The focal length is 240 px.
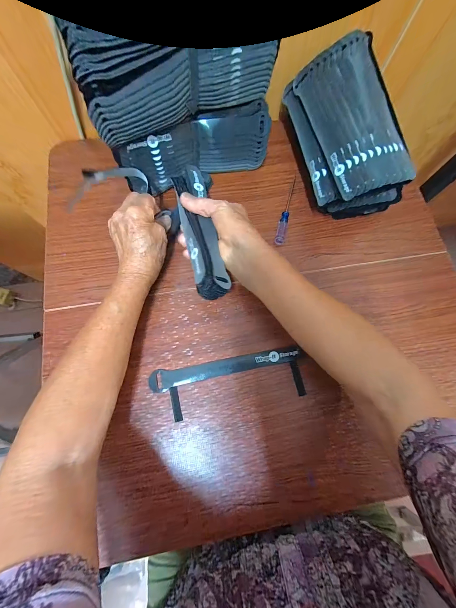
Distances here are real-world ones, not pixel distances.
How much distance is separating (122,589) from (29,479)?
0.682 meters

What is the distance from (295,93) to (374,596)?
1.796 feet

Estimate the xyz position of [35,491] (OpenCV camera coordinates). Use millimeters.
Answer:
(-135, 131, 172)

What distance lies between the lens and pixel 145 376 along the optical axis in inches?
12.05

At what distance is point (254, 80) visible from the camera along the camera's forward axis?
0.275m

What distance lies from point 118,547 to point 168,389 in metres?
0.158

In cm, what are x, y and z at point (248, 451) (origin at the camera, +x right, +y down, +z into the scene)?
(2.5, 18.0, 29.9)

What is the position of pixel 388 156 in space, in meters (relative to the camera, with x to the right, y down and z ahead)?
(0.189, -0.174, 0.288)

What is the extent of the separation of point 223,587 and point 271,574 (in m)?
0.044

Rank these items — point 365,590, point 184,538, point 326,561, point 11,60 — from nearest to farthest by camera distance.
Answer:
point 365,590 → point 326,561 → point 184,538 → point 11,60

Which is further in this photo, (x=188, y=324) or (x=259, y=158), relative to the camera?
(x=259, y=158)

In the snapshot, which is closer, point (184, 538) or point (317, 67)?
point (184, 538)

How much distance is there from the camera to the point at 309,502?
27.4cm

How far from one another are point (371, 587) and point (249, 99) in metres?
0.489

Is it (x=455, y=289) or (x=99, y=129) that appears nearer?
(x=99, y=129)

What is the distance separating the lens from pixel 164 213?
1.119ft

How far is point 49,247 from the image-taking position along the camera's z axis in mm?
346

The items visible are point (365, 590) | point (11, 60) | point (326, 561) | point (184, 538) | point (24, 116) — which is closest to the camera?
point (365, 590)

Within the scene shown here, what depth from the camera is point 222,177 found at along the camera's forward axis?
391mm

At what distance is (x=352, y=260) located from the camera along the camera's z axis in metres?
0.355

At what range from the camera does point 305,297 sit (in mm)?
257

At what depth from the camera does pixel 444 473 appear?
0.549 feet

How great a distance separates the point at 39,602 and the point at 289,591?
7.48 inches
